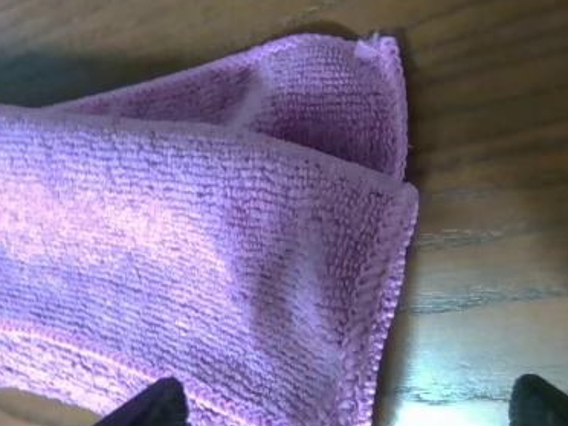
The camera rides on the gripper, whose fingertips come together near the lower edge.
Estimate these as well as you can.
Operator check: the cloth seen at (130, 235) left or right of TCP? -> left
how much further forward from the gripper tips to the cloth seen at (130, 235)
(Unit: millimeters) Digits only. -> 45
